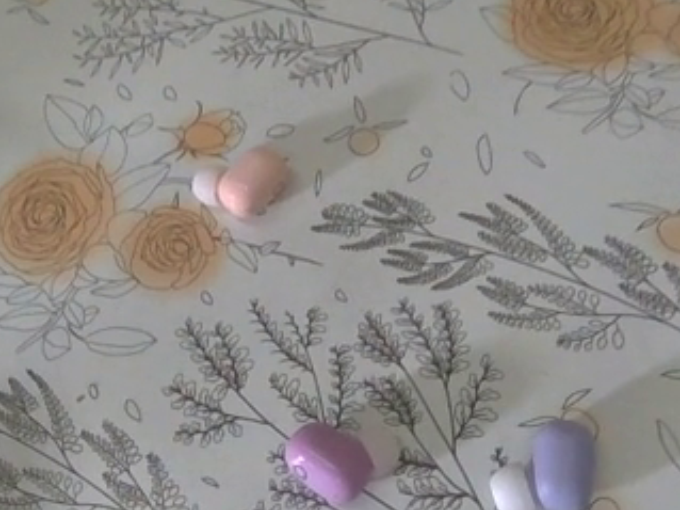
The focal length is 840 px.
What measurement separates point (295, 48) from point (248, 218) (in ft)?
0.20

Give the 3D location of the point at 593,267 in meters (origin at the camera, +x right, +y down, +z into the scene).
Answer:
(0.067, 0.003, 0.228)

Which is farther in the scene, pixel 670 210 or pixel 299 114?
pixel 299 114

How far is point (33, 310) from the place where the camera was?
0.24 metres

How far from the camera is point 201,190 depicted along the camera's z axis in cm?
23.9

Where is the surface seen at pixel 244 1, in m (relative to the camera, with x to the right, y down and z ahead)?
(-0.032, -0.085, 0.275)

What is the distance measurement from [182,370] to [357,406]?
4.9 centimetres

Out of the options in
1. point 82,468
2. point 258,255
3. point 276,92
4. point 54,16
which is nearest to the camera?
point 82,468

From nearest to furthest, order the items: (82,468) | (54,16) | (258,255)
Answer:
(82,468) → (258,255) → (54,16)

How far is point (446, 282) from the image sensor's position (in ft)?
0.75

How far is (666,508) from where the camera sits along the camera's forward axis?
20.2 centimetres

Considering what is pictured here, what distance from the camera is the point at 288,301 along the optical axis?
23.1 cm

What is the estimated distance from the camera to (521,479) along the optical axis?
0.20 metres

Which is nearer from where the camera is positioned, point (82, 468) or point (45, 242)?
point (82, 468)

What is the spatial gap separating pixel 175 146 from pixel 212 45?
39 mm

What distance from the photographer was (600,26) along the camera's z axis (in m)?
0.26

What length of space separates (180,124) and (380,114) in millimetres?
62

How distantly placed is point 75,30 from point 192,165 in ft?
0.24

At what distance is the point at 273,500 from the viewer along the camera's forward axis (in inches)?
8.26

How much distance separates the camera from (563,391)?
0.21 metres

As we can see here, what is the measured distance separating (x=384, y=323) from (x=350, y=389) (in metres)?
0.02

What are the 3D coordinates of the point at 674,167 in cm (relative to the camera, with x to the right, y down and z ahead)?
(9.1, -2.4, 23.7)
